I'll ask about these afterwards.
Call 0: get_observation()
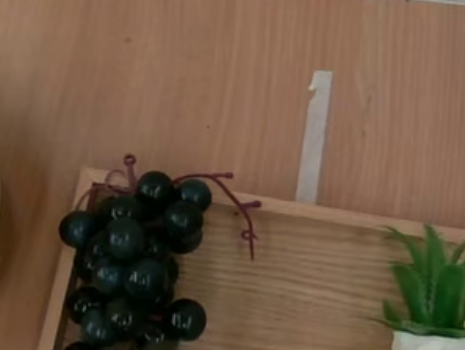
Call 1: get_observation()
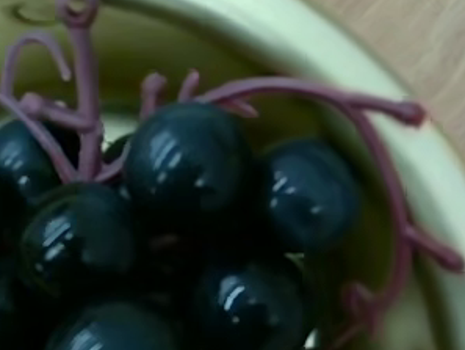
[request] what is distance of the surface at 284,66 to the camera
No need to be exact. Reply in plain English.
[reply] The camera is separated from the surface at 284,66 by 4 in.
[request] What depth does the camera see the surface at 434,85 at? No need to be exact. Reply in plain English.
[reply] The surface at 434,85 lies at roughly 6 in from the camera.
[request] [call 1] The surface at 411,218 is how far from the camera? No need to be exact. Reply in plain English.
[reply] Along the camera's viewing axis, the surface at 411,218 is 4 in out.
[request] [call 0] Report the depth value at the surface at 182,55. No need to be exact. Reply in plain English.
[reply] The photo places the surface at 182,55 at a depth of 16 in.
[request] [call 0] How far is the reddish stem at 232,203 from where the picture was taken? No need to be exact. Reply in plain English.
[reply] The camera sees the reddish stem at 232,203 at a depth of 14 in.
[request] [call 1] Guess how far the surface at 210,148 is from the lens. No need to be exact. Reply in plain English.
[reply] The z-distance from the camera to the surface at 210,148 is 3 in.
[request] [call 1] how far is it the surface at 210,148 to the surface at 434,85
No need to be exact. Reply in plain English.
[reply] In the real scene, the surface at 210,148 and the surface at 434,85 are separated by 4 in, point to point.
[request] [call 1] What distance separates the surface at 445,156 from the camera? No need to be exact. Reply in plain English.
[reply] Relative to the camera, the surface at 445,156 sits at a depth of 4 in.
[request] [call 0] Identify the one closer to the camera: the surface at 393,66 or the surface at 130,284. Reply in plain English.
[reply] For the surface at 393,66 versus the surface at 130,284, closer to the camera is the surface at 130,284.
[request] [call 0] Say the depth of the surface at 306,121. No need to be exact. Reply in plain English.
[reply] Along the camera's viewing axis, the surface at 306,121 is 15 in out.
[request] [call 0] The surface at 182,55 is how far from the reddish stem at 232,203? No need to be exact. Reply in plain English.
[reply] The surface at 182,55 lies at a distance from the reddish stem at 232,203 of about 4 in.
